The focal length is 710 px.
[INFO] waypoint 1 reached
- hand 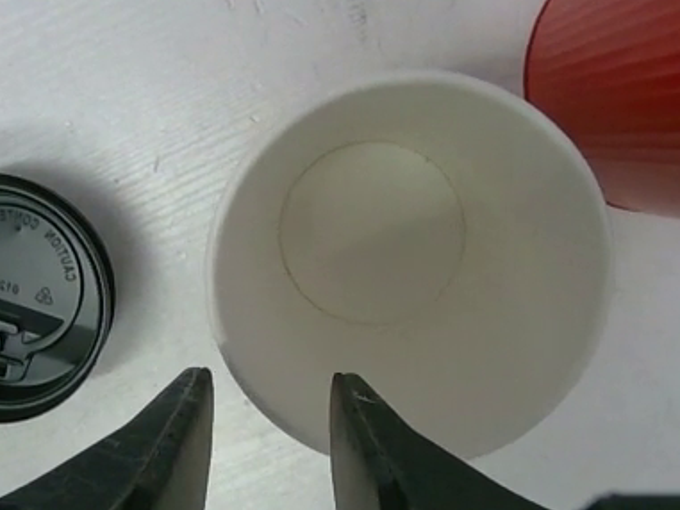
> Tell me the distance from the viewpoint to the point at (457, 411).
18.7 cm
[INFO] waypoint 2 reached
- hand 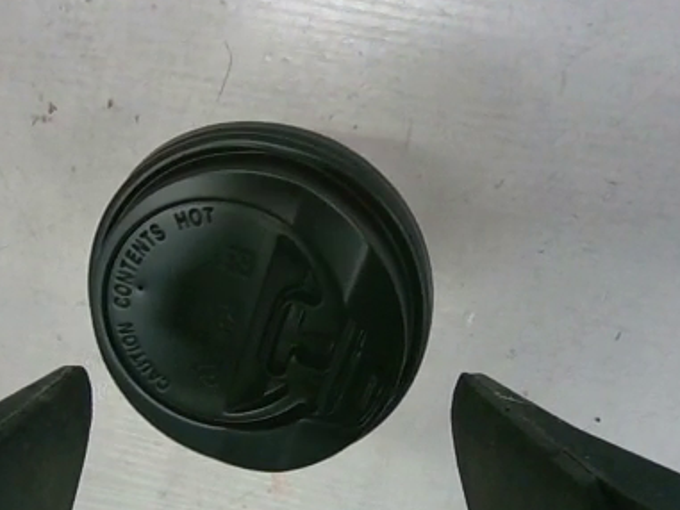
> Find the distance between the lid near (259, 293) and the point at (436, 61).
12.3 cm
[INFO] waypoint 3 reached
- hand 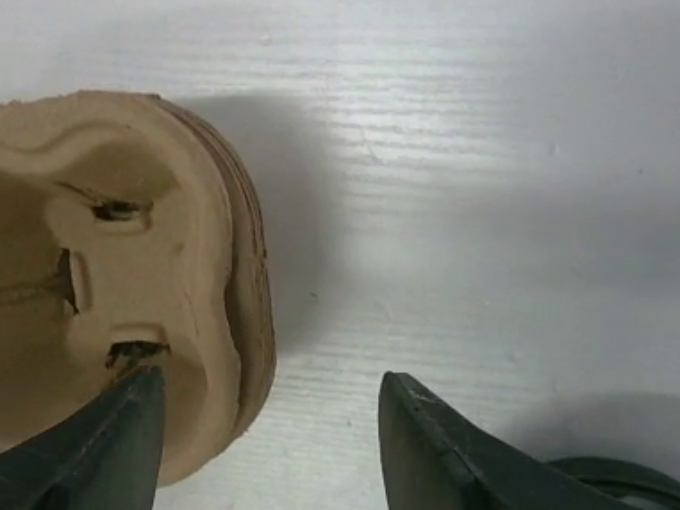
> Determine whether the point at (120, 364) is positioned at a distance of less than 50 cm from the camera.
yes
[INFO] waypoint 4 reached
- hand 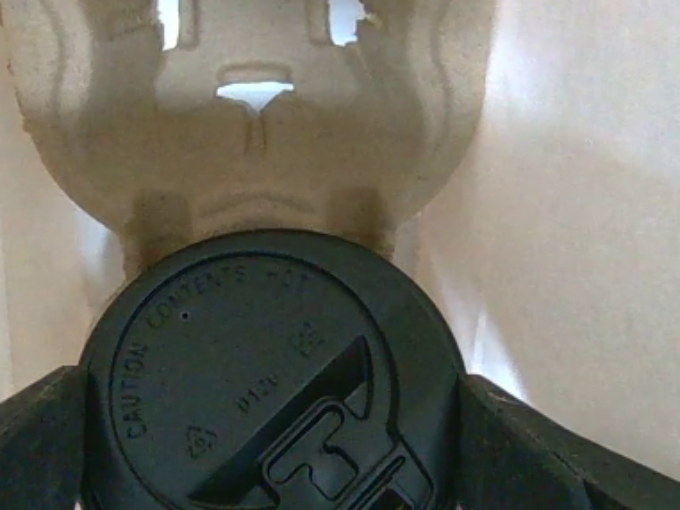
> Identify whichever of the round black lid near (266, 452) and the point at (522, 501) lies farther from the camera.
the round black lid near (266, 452)
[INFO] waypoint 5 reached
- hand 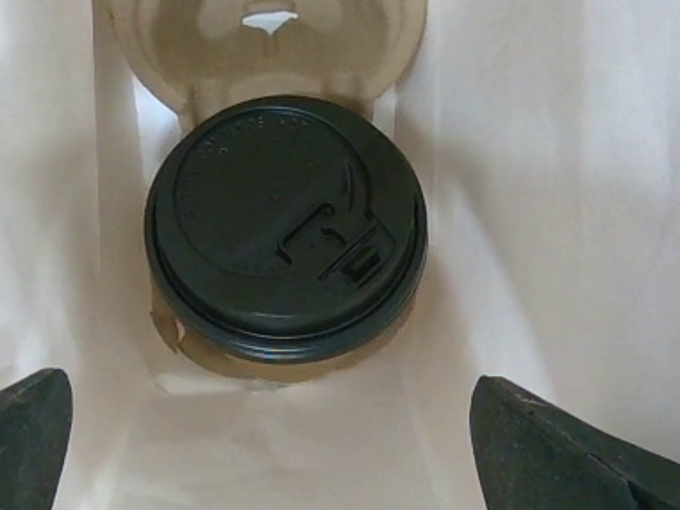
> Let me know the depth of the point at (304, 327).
19.3 cm
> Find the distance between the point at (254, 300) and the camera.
19.2 cm
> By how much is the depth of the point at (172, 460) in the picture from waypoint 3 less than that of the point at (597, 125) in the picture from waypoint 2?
6.6 cm
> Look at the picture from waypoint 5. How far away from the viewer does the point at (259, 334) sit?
19.4 cm
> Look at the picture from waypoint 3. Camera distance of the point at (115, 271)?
22.2 cm
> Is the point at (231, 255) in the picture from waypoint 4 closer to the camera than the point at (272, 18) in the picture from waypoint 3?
yes
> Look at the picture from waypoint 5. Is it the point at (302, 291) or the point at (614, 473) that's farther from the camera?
the point at (302, 291)
